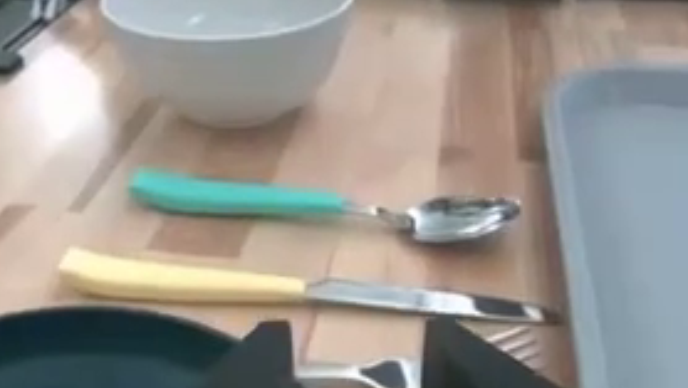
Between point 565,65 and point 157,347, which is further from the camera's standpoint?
point 565,65

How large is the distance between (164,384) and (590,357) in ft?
0.50

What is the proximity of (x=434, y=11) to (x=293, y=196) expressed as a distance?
31.8 cm

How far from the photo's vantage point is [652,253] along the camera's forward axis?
15.05 inches

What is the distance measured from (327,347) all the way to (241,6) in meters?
0.29

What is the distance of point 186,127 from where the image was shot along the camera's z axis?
1.605 ft

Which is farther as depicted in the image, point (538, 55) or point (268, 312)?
point (538, 55)

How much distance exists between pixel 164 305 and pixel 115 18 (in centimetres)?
20.6

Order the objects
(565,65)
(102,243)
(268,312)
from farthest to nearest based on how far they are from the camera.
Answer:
(565,65), (102,243), (268,312)

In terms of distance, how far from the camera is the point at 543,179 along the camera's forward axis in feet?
1.45

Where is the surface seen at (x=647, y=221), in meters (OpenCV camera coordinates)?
(0.147, 0.014, 0.406)

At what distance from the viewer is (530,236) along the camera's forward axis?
0.40m

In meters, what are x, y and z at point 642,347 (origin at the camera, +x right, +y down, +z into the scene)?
(0.117, 0.061, 0.328)

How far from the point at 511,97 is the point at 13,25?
16.17 inches

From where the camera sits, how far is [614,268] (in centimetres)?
37.2

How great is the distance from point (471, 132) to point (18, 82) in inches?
12.20

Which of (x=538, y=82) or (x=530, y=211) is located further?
(x=538, y=82)

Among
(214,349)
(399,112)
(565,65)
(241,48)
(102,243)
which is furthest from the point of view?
(565,65)

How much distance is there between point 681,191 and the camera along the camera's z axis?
429 mm

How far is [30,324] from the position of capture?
287 mm

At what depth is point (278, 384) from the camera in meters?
0.08

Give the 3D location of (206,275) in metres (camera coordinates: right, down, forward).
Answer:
(-0.062, 0.036, 0.353)

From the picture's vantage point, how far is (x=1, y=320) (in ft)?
0.93
